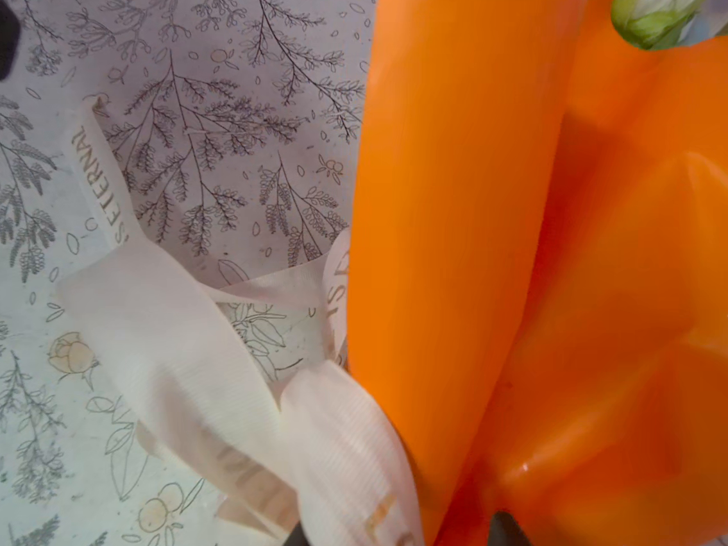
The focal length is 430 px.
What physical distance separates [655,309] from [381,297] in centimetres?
9.2

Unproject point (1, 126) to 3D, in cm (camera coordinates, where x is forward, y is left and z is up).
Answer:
(23.8, 17.9, 6.8)

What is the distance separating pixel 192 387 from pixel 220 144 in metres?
0.161

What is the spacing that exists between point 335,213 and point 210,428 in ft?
0.433

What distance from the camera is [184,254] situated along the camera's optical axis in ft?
0.684

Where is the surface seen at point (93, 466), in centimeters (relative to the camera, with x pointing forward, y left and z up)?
(17.4, 10.3, -7.0)

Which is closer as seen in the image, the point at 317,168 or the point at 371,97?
the point at 371,97

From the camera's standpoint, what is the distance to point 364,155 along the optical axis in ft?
0.251

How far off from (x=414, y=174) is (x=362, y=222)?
13mm

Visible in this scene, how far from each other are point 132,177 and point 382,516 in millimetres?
205

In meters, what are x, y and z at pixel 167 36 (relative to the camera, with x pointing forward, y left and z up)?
(0.262, 0.109, 0.124)

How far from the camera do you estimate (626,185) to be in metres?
0.120

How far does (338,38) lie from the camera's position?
0.262 meters

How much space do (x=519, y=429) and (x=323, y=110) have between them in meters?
0.185

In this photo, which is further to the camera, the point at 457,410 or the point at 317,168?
the point at 317,168

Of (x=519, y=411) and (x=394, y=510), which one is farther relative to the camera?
(x=519, y=411)

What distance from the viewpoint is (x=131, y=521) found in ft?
0.543

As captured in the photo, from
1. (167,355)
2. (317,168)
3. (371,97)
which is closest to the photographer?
(371,97)

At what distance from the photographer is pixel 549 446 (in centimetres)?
12.0

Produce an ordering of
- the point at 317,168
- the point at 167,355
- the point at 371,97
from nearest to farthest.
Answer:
1. the point at 371,97
2. the point at 167,355
3. the point at 317,168

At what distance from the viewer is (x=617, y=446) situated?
0.114 m

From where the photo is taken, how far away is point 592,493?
10.6 centimetres

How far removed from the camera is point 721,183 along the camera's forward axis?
0.368 feet
